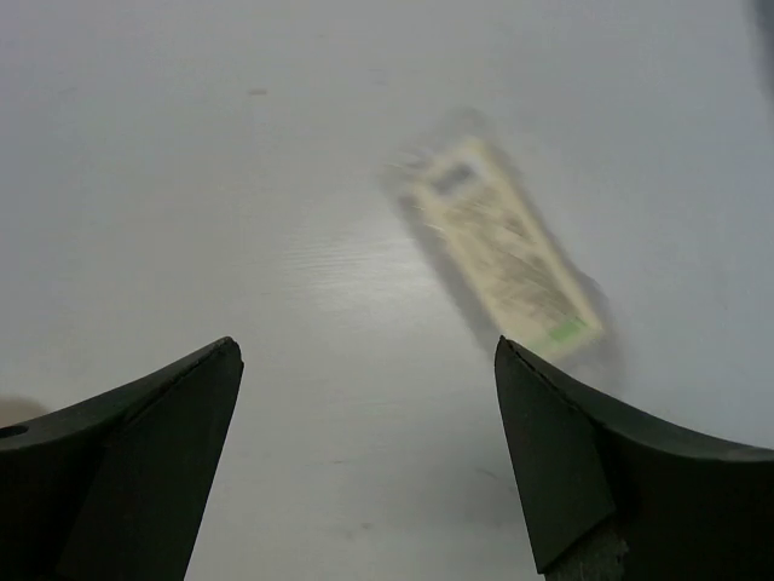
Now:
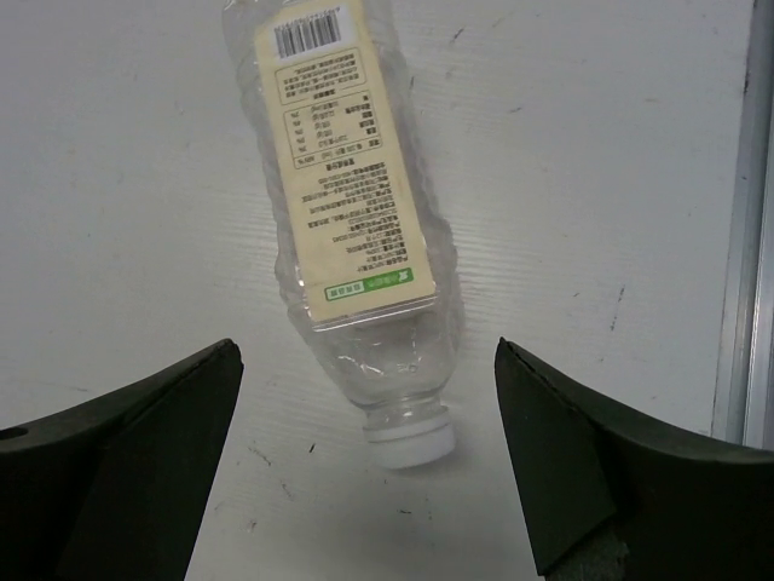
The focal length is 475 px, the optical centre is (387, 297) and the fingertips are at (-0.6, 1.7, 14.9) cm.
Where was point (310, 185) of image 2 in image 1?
[493, 282]
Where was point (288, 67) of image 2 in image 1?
[452, 208]
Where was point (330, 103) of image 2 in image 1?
[490, 225]
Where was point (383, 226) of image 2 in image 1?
[554, 297]
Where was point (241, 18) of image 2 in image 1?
[398, 178]
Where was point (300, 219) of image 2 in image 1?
[494, 305]
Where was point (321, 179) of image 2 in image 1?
[500, 277]
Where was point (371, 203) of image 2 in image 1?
[542, 284]
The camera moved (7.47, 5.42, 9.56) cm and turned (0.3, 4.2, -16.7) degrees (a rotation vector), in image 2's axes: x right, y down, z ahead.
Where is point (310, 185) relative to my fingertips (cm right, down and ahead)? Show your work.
In image 1: (493, 282)
Lens distortion: small
With the camera's turn undone = (493, 282) rotated by (-0.3, -4.2, 16.7) degrees = (457, 310)
Parallax in x = 457 - 310 = 147 px
Pixels from centre = 457 - 387 = 70 px
Depth = (focal length * move right - pixels from centre * move ahead) / parallax = (475 * 7.47 - 70 * 9.56) / 147 = (3548.25 - 669.2) / 147 = 2879.05 / 147 = 19.6 cm
Right of the camera = (x - centre x) * depth / focal length = (310 - 387) * 19.6 / 475 = -3.2 cm
Down from the camera = (y - centre y) * depth / focal length = (185 - 297) * 19.6 / 475 = -4.6 cm
Offset = (right, down, depth) - fingertips = (-3.2, -4.6, 19.6) - (-0.6, 1.7, 14.9) = (-2.6, -6.3, 4.7) cm
If I closed now, would that point be between the fingertips? no
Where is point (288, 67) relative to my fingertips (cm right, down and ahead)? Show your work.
In image 1: (452, 208)
Lens distortion: small
With the camera's turn undone = (452, 208) rotated by (-0.3, -4.2, 16.7) degrees = (439, 229)
Parallax in y = 229 - 67 = 162 px
Pixels from centre = 229 - 297 = -68 px
Depth = (focal length * move down - pixels from centre * move ahead) / parallax = (475 * 5.42 - (-68) * 9.56) / 162 = (2574.5 - (-650.08)) / 162 = 3224.58 / 162 = 19.9 cm
Right of the camera = (x - centre x) * depth / focal length = (288 - 387) * 19.9 / 475 = -4.1 cm
Down from the camera = (y - centre y) * depth / focal length = (67 - 297) * 19.9 / 475 = -9.6 cm
Offset = (right, down, depth) - fingertips = (-4.1, -9.6, 19.9) - (-0.6, 1.7, 14.9) = (-3.5, -11.3, 5.0) cm
If I closed now, would that point be between the fingertips? no
